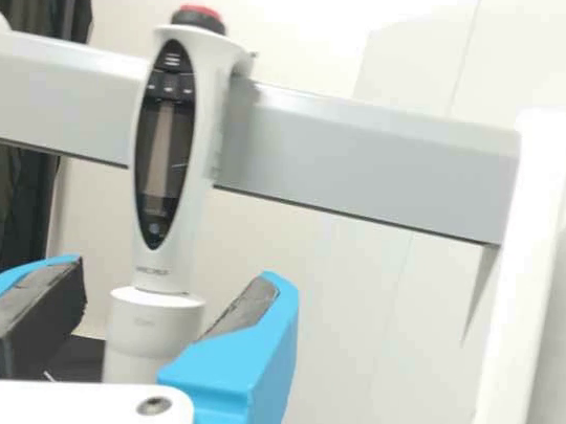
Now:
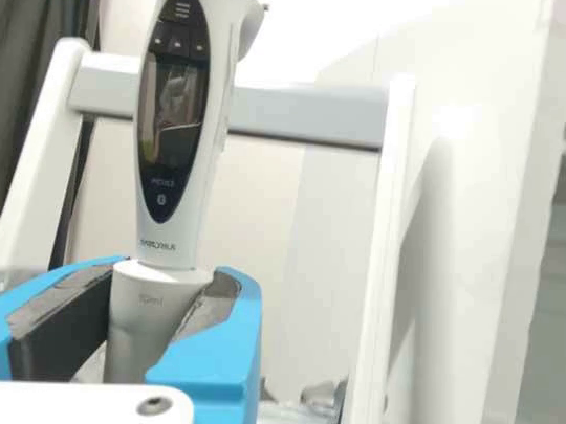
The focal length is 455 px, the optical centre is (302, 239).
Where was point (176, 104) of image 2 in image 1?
moved
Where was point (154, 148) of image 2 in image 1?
moved
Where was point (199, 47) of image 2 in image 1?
moved
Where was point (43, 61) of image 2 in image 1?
out of view
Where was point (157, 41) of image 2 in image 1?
moved
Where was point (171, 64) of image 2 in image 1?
moved
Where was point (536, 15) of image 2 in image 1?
out of view
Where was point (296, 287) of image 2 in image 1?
[318, 332]
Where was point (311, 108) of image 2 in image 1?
[379, 159]
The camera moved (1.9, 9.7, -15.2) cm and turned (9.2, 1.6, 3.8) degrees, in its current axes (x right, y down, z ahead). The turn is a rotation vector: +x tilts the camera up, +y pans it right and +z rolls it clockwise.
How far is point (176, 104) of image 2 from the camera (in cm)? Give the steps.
In image 1: it moved, so can't triangulate
Depth by eye ~ 11.0 cm
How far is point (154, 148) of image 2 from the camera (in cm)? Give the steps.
In image 1: it moved, so can't triangulate
Depth by eye ~ 11.2 cm
